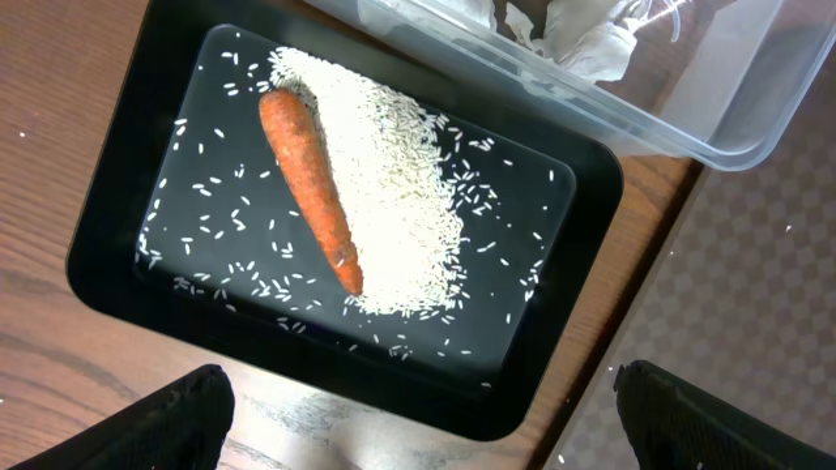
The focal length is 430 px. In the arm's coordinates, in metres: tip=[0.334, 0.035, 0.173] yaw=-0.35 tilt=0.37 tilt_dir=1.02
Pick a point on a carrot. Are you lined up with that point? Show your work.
Carrot: at (289, 125)
Going straight down, the gripper lands at: (397, 263)
Offset right in the picture ~ -0.061 m
Offset up in the picture ~ 0.081 m
Picture right, in the arm's axes = (cos(yaw), sin(yaw)) = (cos(-0.35), sin(-0.35)) = (0.939, -0.343)
Picture up, in the arm's axes = (-sin(yaw), cos(yaw)) = (0.343, 0.939)
Move = offset right * picture right + offset up * picture up = -0.061 * (0.939, -0.343) + 0.081 * (0.343, 0.939) = (-0.029, 0.097) m
New position = tip + move = (0.334, 0.035) + (-0.029, 0.097) = (0.305, 0.132) m
Length of the move = sqrt((-0.029)**2 + 0.097**2) = 0.101 m
Lined up (within 0.02 m)? 0.101 >= 0.02, so no
